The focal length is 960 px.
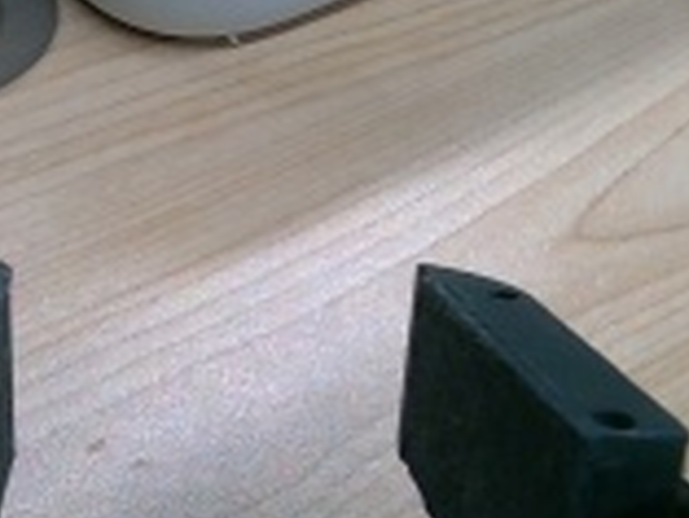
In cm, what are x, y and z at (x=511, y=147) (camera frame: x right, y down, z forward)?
(2.8, -2.0, 18.1)

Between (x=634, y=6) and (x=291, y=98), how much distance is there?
0.268 ft

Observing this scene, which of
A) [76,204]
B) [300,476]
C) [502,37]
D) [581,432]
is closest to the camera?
[581,432]

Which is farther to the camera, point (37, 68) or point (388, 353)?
point (37, 68)

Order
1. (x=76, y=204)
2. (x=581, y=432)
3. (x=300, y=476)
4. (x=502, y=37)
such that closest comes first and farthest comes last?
(x=581, y=432), (x=300, y=476), (x=76, y=204), (x=502, y=37)

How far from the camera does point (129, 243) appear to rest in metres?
0.15

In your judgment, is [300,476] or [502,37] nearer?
[300,476]

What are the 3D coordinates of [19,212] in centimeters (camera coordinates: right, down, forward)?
(-5.2, -0.8, 14.7)

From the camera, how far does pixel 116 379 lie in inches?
5.22

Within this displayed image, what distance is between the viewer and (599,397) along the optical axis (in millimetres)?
80

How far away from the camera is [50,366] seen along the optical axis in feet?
0.43

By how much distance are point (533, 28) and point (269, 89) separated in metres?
0.06

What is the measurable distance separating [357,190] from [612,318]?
4.4 centimetres

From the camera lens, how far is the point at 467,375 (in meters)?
0.09

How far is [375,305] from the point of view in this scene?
0.498 ft

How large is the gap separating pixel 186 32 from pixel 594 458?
12.6 cm

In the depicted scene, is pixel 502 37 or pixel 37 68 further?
pixel 502 37

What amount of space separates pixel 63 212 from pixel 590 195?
90mm

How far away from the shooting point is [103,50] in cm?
17.5

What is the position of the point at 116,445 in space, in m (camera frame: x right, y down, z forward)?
(-0.031, 0.025, 0.126)

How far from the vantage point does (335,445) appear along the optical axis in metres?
0.14

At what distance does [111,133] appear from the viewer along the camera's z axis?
162mm

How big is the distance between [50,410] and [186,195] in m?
0.05
